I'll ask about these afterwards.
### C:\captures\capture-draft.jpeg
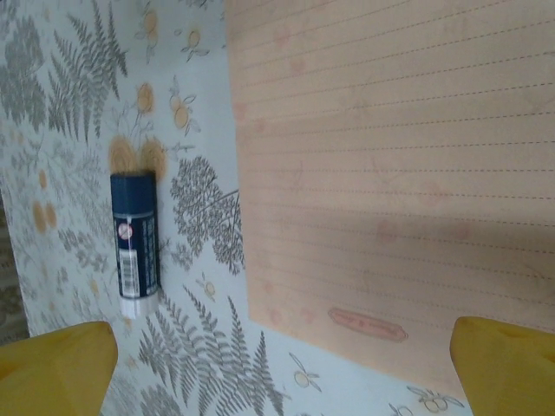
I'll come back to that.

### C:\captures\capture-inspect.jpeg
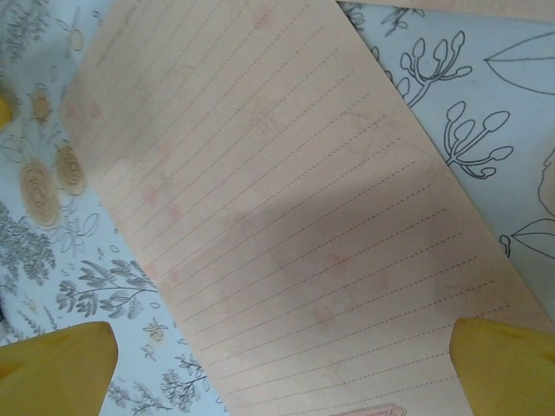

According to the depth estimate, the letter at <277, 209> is 4.9 inches from the camera.
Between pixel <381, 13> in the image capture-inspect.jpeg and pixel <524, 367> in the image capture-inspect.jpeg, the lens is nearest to pixel <524, 367> in the image capture-inspect.jpeg.
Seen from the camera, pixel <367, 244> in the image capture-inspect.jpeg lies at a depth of 4.3 inches.
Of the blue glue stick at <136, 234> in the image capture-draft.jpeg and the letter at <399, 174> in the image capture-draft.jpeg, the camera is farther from the blue glue stick.
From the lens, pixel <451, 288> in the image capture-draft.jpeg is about 4.6 inches away.
